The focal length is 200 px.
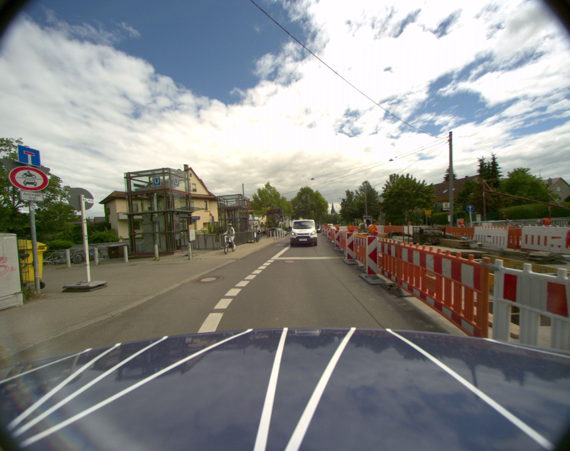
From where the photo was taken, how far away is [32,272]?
5536 mm

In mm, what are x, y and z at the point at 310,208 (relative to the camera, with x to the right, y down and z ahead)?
(5742, -4422, 46814)

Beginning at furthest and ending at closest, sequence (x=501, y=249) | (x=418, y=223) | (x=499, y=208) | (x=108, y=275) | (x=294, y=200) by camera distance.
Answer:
1. (x=294, y=200)
2. (x=418, y=223)
3. (x=499, y=208)
4. (x=501, y=249)
5. (x=108, y=275)

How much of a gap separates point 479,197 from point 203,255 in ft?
100

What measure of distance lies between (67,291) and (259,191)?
127 feet

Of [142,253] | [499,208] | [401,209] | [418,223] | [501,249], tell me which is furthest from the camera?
[401,209]

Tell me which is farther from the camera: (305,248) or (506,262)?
(305,248)

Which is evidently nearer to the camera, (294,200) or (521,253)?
(521,253)

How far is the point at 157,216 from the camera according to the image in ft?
39.2

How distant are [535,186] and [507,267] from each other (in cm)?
5634

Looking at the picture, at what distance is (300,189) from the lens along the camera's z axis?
49605mm

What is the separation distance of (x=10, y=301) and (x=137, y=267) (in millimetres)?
5319

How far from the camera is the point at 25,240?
13.5 meters

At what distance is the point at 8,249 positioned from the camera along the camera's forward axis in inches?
161

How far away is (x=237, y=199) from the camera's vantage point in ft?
71.9

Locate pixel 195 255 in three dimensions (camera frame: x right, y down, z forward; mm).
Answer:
(-4878, 1512, 10753)

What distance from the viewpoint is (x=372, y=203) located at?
65.6 metres

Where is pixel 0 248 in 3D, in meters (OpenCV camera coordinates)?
(-5.68, 0.42, 3.98)

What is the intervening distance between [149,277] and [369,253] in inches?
285

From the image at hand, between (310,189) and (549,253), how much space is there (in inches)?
1652

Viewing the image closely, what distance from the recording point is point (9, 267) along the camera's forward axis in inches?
161

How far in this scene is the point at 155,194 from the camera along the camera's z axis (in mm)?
11240

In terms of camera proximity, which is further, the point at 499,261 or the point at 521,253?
the point at 521,253
